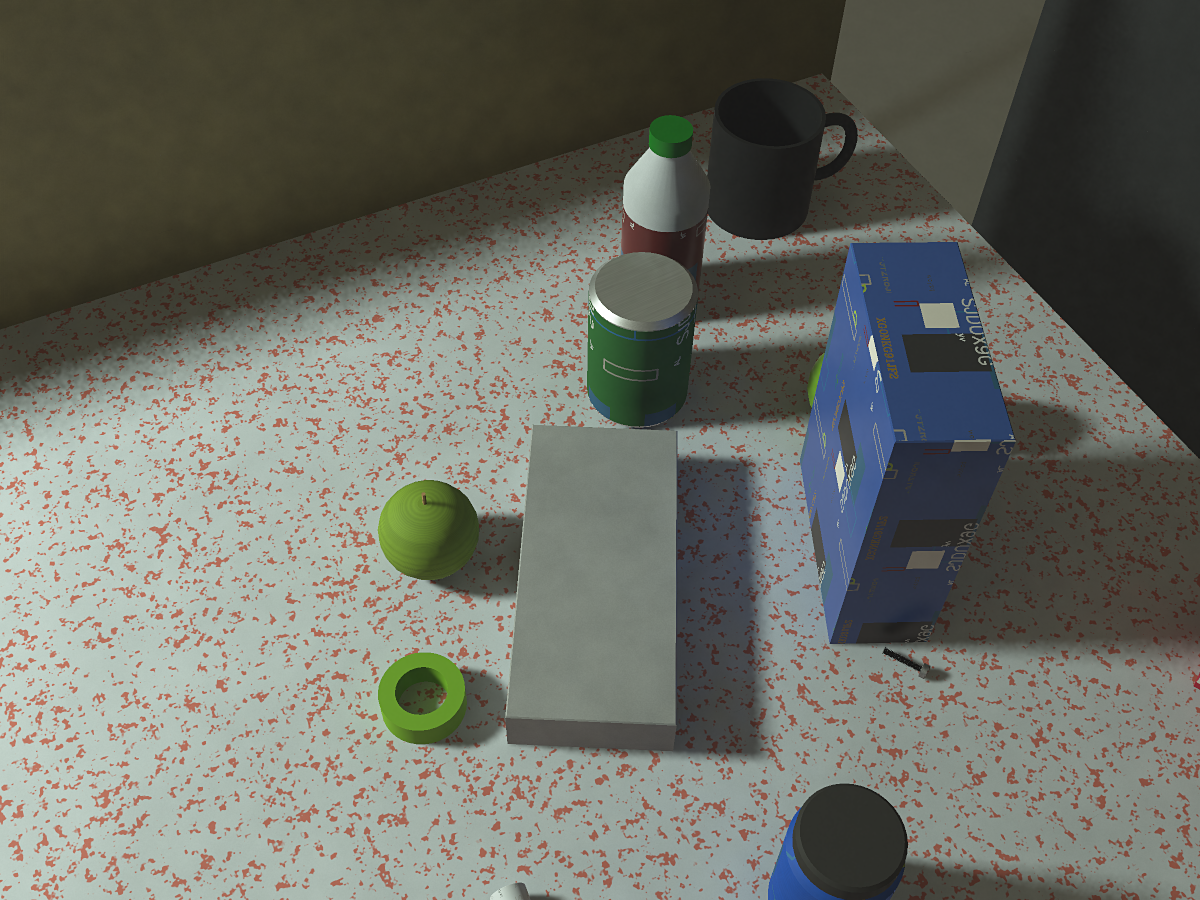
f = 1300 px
Prompt: Depth of the can seen at (x=640, y=338) minus depth of the box seen at (x=900, y=441)? Use a full sentence.
Response: The camera's distance to the can seen at (x=640, y=338) is greater than its distance to the box seen at (x=900, y=441) by 0.193 m.

Prompt: which is nearer, the mug seen at (x=769, y=175) or the spot at (x=623, y=522)
Use a full sentence.
Response: Comparing how far the mug seen at (x=769, y=175) and the spot at (x=623, y=522) are from the camera, the nearer is the spot at (x=623, y=522).

Prompt: Could you check if the bottle seen at (x=667, y=198) is closer to the camera than 2 m?
Response: yes

Prompt: Depth-wise, which is further back, the spot at (x=918, y=571) or the spot at (x=979, y=538)? Use a full sentence.
Response: Looking at the spot at (x=918, y=571) and the spot at (x=979, y=538), the one further back is the spot at (x=979, y=538).

